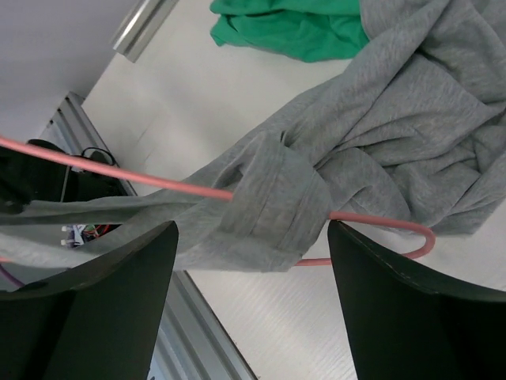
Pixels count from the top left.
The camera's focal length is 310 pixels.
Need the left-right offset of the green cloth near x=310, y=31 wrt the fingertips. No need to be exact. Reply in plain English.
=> 62 millimeters to the right to line up with the green cloth.
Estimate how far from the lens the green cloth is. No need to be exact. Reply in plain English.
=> I'd say 330 millimeters.
